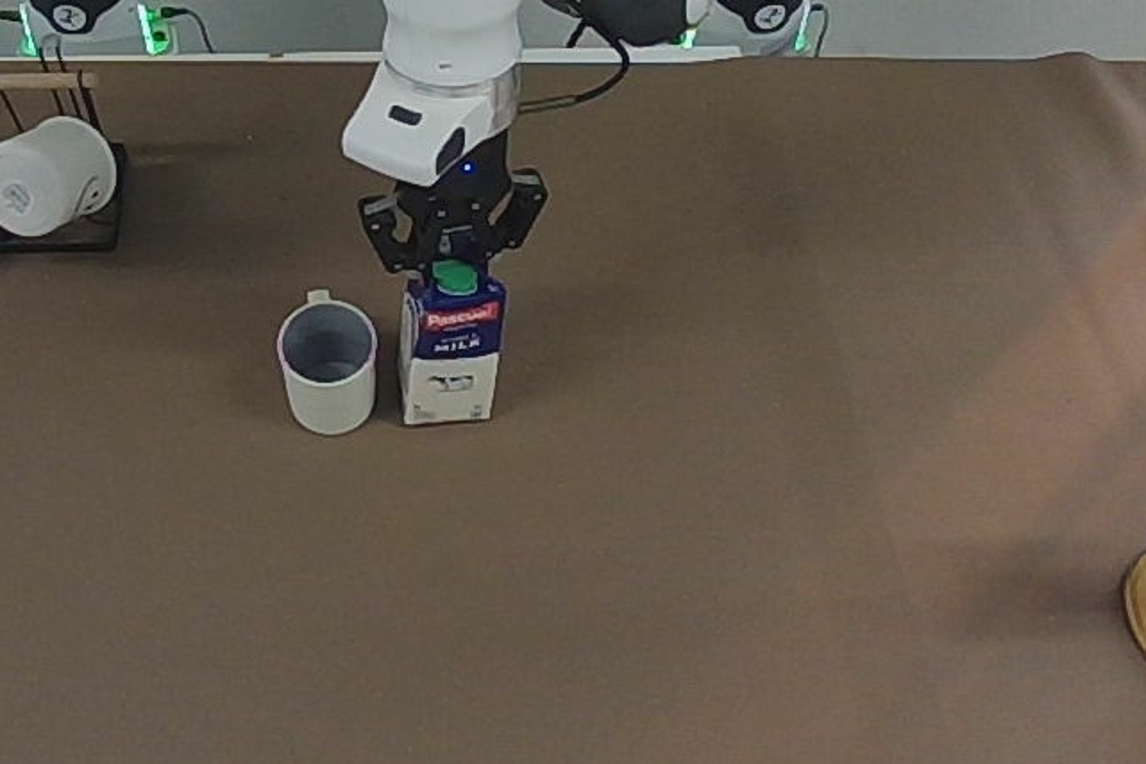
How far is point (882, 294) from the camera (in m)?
1.068
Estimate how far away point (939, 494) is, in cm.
94.5
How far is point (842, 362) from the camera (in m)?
1.020
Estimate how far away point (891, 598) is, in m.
0.893
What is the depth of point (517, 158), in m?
1.168
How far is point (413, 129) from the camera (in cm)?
67.1
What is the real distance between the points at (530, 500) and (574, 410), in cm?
9.8
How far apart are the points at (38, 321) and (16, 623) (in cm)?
29.0
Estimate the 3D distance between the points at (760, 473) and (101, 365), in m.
0.600
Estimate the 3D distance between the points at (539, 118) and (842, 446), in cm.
46.7
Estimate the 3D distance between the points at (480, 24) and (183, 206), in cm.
56.2
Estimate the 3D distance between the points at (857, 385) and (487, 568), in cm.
38.7
